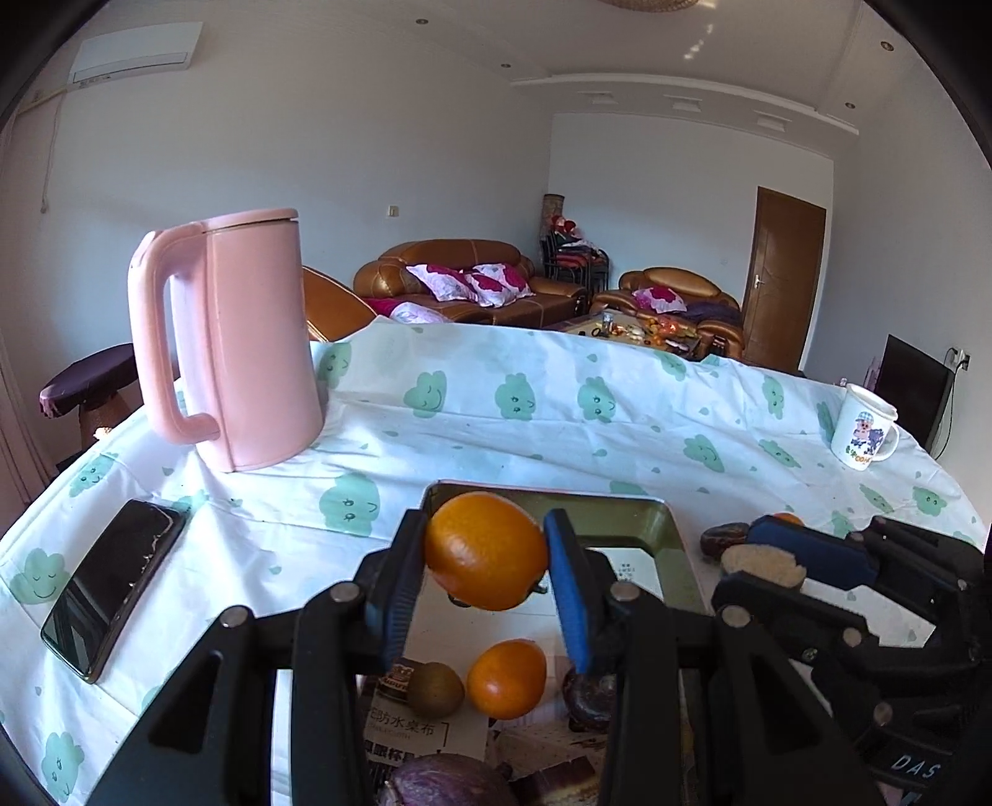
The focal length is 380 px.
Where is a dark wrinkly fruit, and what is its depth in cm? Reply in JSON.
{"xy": [718, 538], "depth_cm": 21.4}
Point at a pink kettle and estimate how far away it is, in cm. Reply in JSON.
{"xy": [235, 270], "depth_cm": 22.1}
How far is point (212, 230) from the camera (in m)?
0.195
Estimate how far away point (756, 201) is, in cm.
285.4
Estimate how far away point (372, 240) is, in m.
2.519
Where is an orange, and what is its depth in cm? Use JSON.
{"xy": [483, 547], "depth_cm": 10.2}
